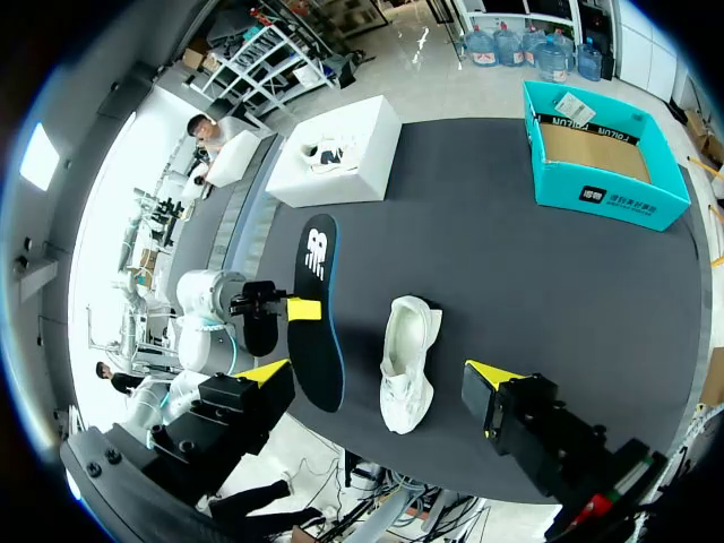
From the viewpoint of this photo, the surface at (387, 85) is 199.4 centimeters away.
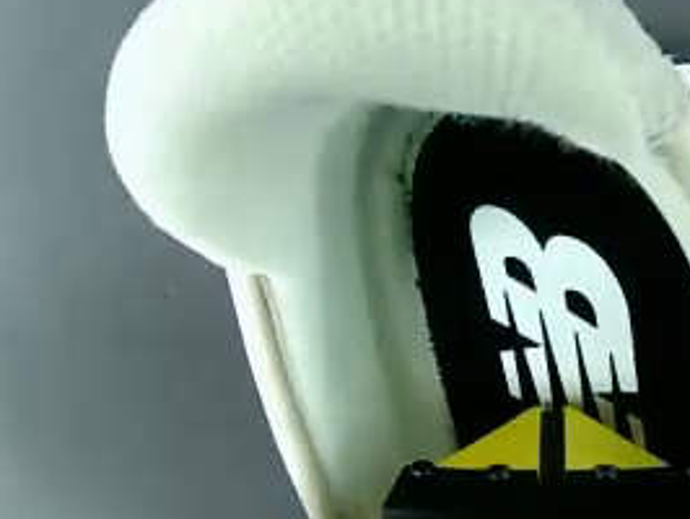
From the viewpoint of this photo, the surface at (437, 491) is 7.8 centimeters away.
